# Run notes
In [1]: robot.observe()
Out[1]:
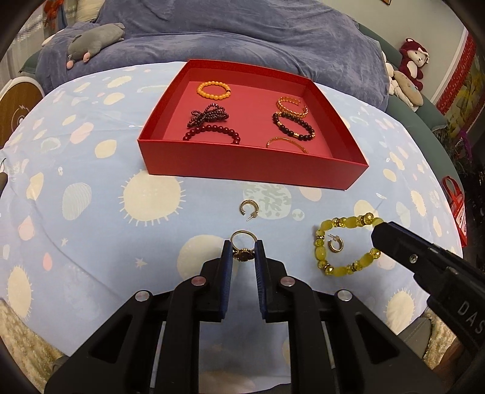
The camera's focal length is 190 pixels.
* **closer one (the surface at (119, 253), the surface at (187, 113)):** The surface at (119, 253)
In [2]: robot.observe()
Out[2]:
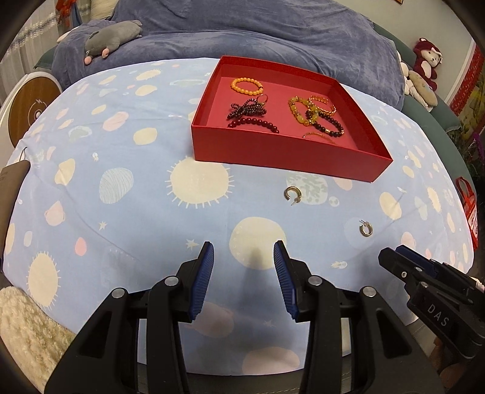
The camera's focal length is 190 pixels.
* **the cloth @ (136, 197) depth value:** 16.6 cm
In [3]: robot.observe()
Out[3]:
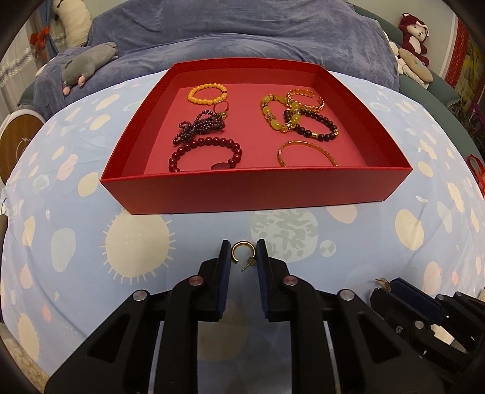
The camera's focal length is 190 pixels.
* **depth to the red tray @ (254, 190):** 11.9 cm
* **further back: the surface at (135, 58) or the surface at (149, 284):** The surface at (135, 58)
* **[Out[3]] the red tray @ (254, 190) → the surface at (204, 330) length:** 9.8 cm
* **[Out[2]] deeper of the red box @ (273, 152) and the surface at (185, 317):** The red box @ (273, 152)
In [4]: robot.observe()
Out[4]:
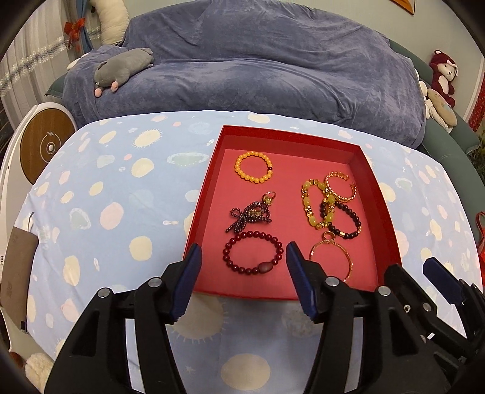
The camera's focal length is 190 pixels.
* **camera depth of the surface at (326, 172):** 29.5 cm
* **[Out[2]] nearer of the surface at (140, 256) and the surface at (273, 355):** The surface at (273, 355)
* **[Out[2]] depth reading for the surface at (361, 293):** 6.3 cm
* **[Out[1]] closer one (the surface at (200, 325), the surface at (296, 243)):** The surface at (200, 325)
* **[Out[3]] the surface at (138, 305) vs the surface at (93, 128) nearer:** The surface at (138, 305)
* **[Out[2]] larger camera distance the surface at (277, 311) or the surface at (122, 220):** The surface at (122, 220)
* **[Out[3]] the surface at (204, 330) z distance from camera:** 9.5 cm
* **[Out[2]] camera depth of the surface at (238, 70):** 30.6 cm
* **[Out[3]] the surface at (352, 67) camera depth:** 66.5 cm
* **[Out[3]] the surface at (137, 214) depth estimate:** 13.9 cm
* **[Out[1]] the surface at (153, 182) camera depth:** 17.6 cm
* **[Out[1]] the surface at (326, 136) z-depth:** 26.4 cm
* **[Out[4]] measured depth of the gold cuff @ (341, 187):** 27.6 cm
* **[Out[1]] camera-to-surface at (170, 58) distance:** 63.0 cm
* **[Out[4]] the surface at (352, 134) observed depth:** 38.7 cm
